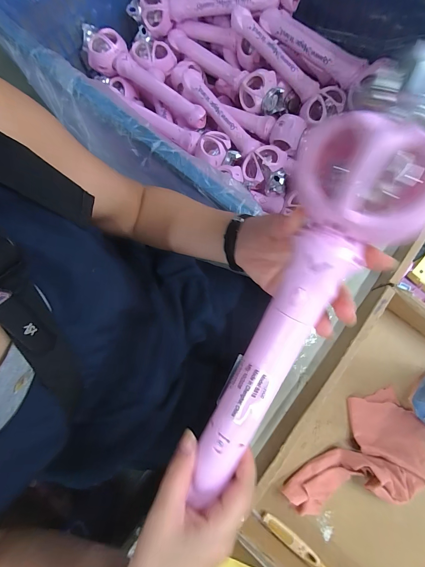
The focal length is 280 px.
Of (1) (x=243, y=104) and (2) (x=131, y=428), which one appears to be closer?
(2) (x=131, y=428)

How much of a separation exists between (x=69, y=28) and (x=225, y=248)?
72.6 centimetres

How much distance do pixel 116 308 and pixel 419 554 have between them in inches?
18.73

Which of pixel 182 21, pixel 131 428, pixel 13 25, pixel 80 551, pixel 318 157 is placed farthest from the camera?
pixel 182 21

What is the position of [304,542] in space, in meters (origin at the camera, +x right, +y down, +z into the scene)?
(0.114, 0.313, 0.349)

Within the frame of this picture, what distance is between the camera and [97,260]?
10.09 inches

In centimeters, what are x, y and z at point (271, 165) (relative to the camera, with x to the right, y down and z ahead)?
(13.3, -26.3, 60.2)

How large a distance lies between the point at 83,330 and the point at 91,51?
2.389 feet

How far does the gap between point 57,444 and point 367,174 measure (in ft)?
1.103

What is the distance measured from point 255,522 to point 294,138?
68.9 cm

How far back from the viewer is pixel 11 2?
0.544 metres

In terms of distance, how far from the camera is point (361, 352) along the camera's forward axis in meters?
0.395

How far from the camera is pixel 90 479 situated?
1.447 ft

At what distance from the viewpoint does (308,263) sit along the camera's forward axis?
0.187 metres

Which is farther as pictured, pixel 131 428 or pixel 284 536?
pixel 131 428

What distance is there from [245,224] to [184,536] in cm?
26.4

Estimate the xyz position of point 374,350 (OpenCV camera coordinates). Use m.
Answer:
(0.236, 0.095, 0.396)

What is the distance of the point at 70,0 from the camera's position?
1.983ft

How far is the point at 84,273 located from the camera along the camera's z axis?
0.246 meters

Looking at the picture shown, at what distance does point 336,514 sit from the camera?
0.359m

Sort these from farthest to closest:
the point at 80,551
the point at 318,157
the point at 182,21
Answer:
1. the point at 182,21
2. the point at 80,551
3. the point at 318,157

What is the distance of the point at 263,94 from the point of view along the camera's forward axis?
2.063 ft

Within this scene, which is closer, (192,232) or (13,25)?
(192,232)
